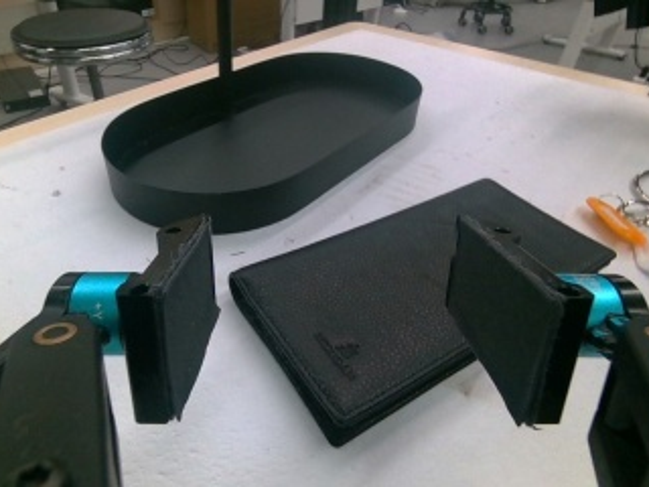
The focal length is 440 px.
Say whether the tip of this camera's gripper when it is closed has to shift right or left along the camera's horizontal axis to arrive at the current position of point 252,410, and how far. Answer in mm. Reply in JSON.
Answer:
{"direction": "left", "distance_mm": 31}

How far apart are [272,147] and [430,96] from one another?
0.199 metres

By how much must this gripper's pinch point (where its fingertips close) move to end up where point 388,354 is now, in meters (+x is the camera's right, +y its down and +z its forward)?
(0.025, 0.039, 0.075)

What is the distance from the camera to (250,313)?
0.677 ft

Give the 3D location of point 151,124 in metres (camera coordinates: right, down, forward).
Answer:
(-0.137, -0.093, 0.337)

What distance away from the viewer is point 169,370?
3.03 inches

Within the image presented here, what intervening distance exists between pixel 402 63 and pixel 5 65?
215.6cm

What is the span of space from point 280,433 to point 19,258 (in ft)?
0.584

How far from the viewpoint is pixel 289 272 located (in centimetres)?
21.9

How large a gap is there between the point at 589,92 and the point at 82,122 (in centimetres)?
51.8

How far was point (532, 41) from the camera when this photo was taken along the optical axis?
3100 mm

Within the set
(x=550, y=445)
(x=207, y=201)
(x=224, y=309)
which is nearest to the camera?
(x=550, y=445)

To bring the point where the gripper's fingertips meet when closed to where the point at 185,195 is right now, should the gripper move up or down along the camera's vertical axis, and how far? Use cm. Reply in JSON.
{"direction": "up", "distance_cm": 3.4}

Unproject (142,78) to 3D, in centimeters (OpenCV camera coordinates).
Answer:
(-90.6, -82.5, 213.1)

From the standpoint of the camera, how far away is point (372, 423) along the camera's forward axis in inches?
6.87

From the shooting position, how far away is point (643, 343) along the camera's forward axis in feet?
0.224

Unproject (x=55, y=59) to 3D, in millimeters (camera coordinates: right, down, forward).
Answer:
(-589, -403, 920)

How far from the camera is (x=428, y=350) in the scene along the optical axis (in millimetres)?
192

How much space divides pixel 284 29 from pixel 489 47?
1509 millimetres

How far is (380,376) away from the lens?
0.590 feet

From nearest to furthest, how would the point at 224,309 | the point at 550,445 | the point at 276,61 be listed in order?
1. the point at 550,445
2. the point at 224,309
3. the point at 276,61

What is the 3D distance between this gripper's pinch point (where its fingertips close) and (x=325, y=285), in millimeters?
102

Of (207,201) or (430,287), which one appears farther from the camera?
(207,201)

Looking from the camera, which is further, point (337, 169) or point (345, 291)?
point (337, 169)

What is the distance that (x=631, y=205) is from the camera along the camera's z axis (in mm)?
321

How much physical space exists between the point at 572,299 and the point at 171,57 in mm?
2683

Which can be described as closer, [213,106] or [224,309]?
[224,309]
